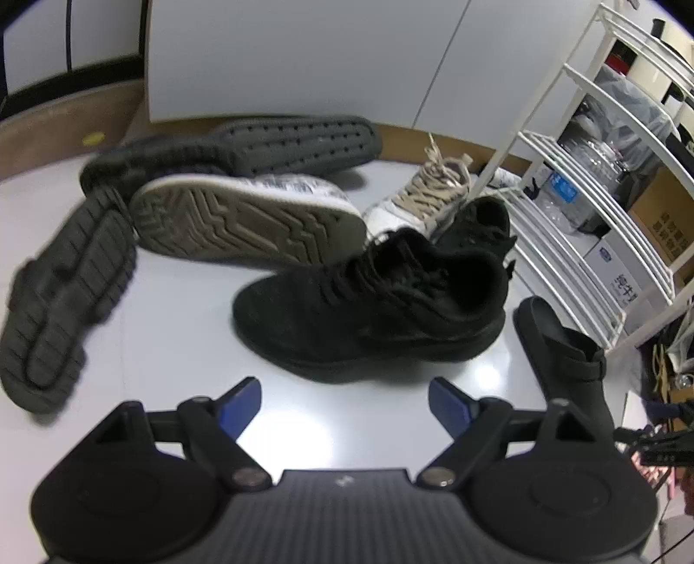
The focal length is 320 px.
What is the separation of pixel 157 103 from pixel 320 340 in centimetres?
44.1

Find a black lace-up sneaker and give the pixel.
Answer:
(378, 313)

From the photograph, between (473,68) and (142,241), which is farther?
(473,68)

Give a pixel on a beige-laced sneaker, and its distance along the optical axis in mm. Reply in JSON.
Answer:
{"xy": [425, 204], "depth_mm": 436}

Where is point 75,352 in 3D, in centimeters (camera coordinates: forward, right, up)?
(24.4, -28.2, -4.9)

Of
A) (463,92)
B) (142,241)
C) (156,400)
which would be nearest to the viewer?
(156,400)

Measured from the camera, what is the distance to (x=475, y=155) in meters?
0.672

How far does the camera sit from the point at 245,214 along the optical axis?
0.340 meters

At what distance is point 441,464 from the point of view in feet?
0.212

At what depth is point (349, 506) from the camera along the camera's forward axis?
52mm

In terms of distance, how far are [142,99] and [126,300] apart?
0.669 metres

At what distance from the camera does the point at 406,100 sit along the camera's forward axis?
0.506m

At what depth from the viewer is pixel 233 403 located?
0.111m

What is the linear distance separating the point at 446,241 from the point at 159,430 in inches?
16.14

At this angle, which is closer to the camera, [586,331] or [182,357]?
[182,357]

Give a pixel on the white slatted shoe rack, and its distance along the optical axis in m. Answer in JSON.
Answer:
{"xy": [566, 255], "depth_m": 0.649}

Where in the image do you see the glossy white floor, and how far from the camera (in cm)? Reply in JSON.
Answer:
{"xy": [152, 339], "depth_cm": 30.6}

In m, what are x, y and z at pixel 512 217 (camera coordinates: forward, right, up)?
(0.680, 0.408, 0.217)

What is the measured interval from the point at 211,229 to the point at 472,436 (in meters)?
0.352

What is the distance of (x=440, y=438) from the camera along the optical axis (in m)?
0.329

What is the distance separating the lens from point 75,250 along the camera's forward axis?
0.230m
